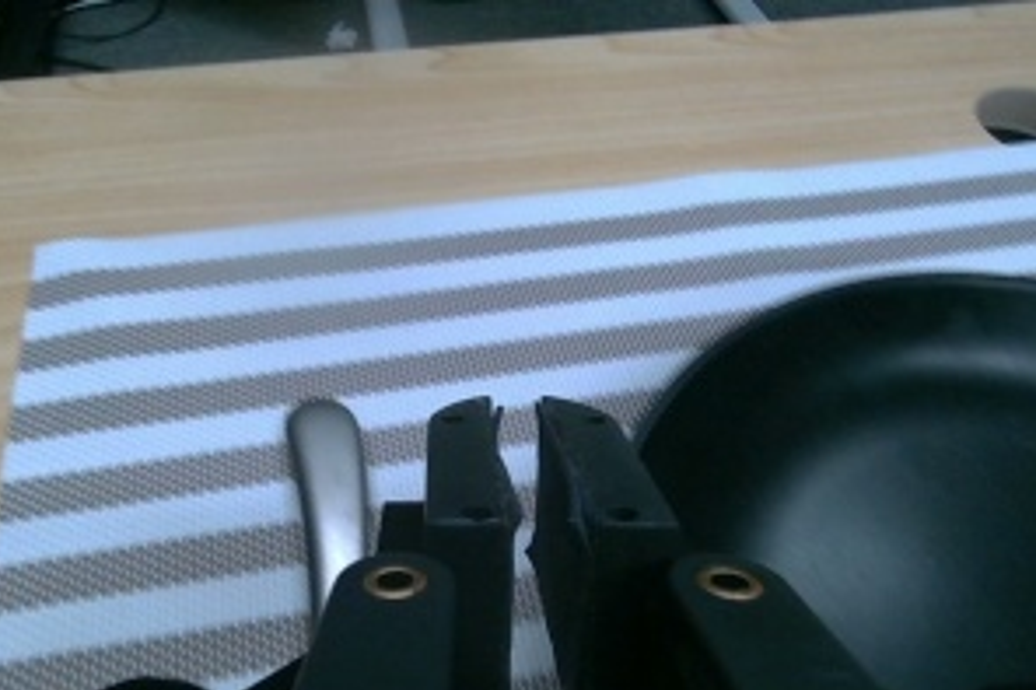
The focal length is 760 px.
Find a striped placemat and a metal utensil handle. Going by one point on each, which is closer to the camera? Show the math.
Striped placemat: at (516, 299), depth ≈ 21.9 cm
Metal utensil handle: at (323, 439), depth ≈ 18.3 cm
Comparison: 18.3 < 21.9
Closer to the camera: metal utensil handle
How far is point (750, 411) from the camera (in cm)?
17.4
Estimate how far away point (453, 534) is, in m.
0.080
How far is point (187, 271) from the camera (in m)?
0.221
